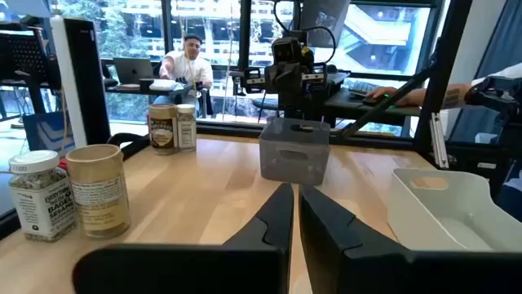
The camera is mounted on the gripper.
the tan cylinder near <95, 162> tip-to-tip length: 12 cm.
